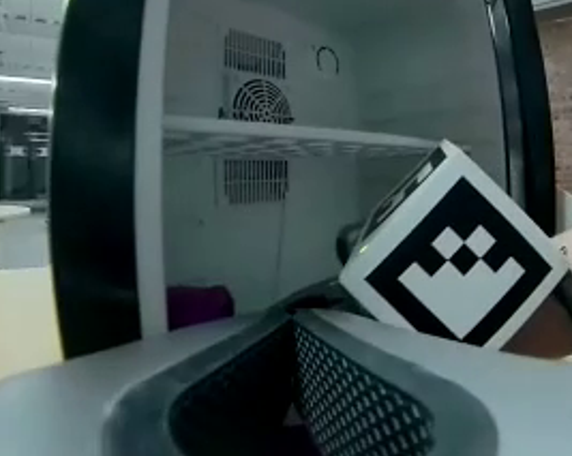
Operator: Which would the camera see as farther away: the spot at pixel (11, 335) or the spot at pixel (91, 206)?
Robot: The spot at pixel (11, 335).
Operator: The spot at pixel (63, 255) is less than 0.06 m from camera, true?
Robot: No.
Operator: From the camera, how far is the spot at pixel (202, 1)? No need to be exact.
Robot: About 0.28 m.
Operator: What's the depth of the spot at pixel (367, 251) in this frame? No need to be exact.
Robot: About 0.12 m.
Operator: Would the spot at pixel (326, 176) be farther from the viewpoint than the spot at pixel (468, 198)?
Robot: Yes.
